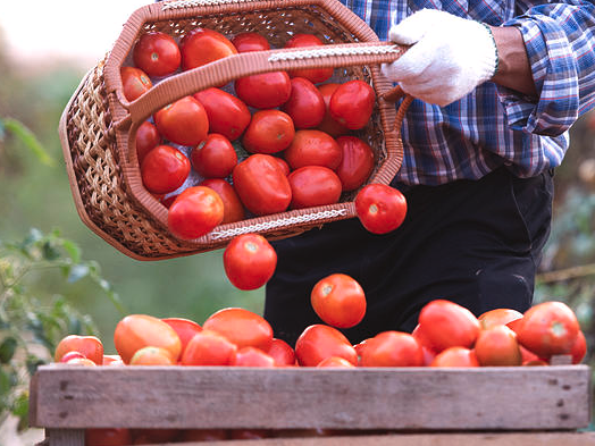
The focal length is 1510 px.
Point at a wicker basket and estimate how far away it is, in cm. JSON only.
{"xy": [120, 119], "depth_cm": 152.2}
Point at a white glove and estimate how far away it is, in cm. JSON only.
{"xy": [442, 56], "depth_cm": 154.1}
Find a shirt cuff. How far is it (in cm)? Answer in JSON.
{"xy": [545, 82], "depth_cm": 164.1}
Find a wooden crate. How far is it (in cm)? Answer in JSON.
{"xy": [325, 428], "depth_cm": 136.4}
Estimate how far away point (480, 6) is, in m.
1.798
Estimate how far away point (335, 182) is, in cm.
165.5
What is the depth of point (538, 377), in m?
1.371
